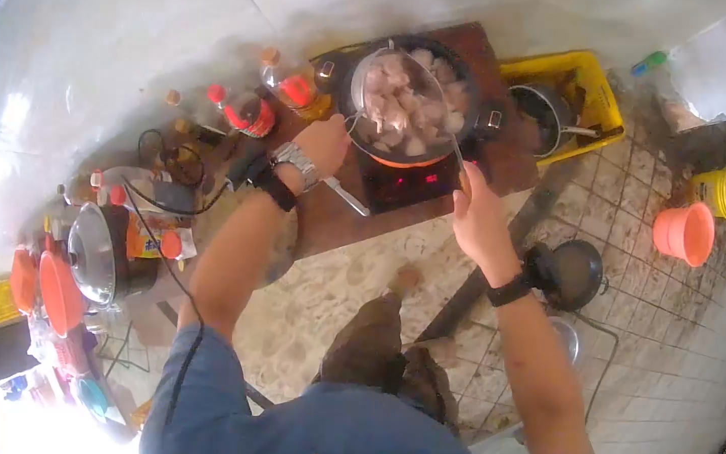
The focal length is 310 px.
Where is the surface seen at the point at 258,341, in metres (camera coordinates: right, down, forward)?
(-0.564, 0.588, 1.484)

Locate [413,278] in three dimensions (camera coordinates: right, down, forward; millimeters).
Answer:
(214, 222, 1314)

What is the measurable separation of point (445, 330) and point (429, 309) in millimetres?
136

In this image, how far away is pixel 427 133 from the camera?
22.74 inches

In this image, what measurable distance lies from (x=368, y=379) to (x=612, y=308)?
1494 mm

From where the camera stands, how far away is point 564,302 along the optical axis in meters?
1.237

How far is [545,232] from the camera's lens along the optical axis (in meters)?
1.284

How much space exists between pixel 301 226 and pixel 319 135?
1.232 feet

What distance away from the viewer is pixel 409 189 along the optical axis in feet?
2.414

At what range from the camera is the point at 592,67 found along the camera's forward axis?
1.010m

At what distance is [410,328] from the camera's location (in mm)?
1373

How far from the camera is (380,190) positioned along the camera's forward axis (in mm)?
743

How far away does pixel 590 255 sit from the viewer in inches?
49.01

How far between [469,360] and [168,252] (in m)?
1.375

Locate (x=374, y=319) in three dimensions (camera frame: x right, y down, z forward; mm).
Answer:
(28, 270, 879)

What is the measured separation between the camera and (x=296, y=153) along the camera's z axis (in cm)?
38.2
